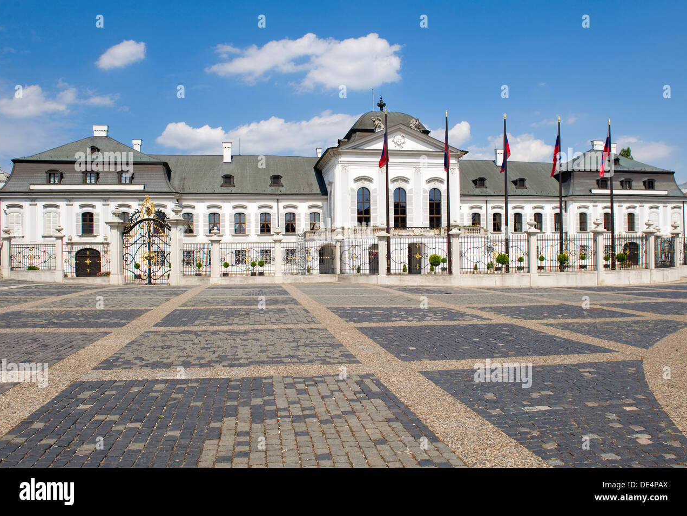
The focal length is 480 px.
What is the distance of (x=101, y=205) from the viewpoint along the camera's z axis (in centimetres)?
4125

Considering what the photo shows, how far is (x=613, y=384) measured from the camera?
5.36 meters

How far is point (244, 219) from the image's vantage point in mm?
44968

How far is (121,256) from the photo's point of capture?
73.2ft

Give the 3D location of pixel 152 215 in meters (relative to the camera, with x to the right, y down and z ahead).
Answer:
(-9.17, -2.06, 23.03)

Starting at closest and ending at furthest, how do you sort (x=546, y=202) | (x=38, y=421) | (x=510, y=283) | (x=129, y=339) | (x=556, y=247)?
(x=38, y=421), (x=129, y=339), (x=510, y=283), (x=556, y=247), (x=546, y=202)

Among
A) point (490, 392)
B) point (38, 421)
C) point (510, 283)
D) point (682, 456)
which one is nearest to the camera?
point (682, 456)

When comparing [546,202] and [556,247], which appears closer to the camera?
[556,247]

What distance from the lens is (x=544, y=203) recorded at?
49.1 m

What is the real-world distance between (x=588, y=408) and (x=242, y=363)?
4.07 m

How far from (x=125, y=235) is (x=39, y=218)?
23015 mm

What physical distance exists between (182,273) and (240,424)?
19.1 metres

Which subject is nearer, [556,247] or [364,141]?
[556,247]

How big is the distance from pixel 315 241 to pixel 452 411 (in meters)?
32.1

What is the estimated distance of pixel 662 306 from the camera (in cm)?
1302

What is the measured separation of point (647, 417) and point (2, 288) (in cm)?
2171

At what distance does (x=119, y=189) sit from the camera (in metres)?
41.0

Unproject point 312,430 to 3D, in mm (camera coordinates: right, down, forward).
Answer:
(-258, 1433, 3982)

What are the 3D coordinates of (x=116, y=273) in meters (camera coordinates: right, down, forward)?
(-10.41, 0.73, 22.03)

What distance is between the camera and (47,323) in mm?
9711

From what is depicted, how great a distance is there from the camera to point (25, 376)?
5.61 m

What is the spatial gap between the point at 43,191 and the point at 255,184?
696 inches

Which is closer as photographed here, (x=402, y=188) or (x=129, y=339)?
(x=129, y=339)
